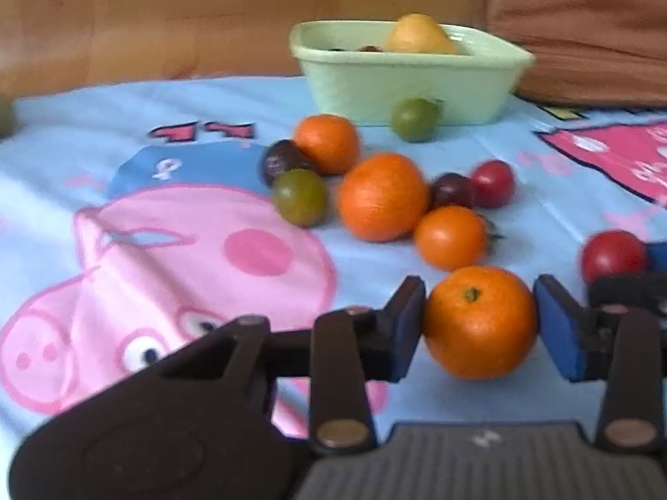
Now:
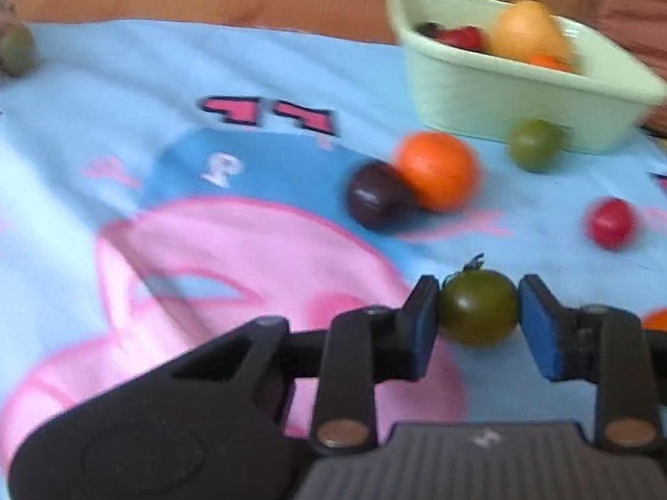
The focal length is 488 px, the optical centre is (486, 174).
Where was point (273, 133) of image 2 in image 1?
[206, 143]
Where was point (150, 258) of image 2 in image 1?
[114, 225]
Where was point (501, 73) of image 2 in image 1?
[373, 63]
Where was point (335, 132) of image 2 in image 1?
[254, 136]
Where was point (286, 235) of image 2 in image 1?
[213, 201]
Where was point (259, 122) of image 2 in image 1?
[195, 138]
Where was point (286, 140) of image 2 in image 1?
[216, 146]
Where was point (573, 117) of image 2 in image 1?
[444, 92]
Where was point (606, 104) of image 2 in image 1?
[472, 76]
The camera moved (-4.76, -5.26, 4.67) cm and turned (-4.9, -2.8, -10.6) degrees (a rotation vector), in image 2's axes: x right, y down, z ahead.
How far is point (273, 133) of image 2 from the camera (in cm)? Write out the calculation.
Same point in image 1: (206, 143)
Lens distortion: too large to triangulate
Depth ≈ 22.6 cm
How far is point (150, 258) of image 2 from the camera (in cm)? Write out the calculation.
Same point in image 1: (114, 225)
Lens distortion: too large to triangulate
Depth ≈ 14.1 cm
